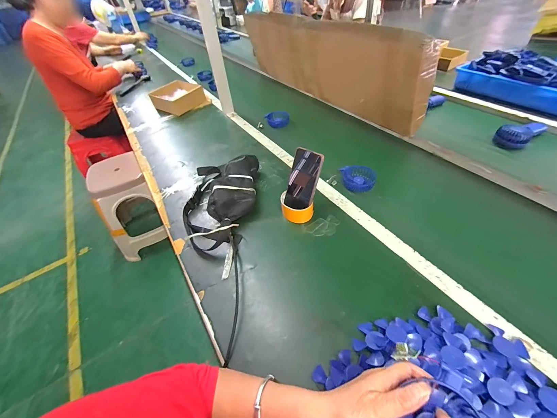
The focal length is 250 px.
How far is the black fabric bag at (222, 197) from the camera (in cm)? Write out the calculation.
Edges: (238, 156), (204, 252)
True size ~ 27.4 cm
Size in pixels = sqrt((238 - 204)**2 + (252 - 156)**2) = 102 px
Distance from the camera = focal length * true size / size in pixels = 250 * 27.4 / 102 = 67.2 cm
